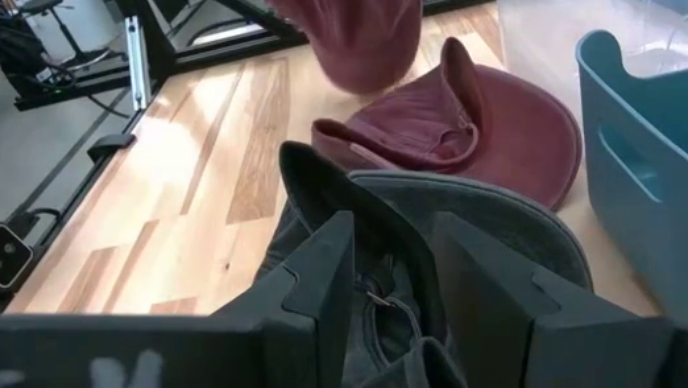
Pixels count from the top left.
Operator: What is the depth gap between the gripper fingertips and the teal bin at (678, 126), along the approach direction only? Report lengths in m.
Robot: ~0.198m.
Operator: Looking at the image, does the teal bin sit to the right of the end effector?
Robot: Yes.
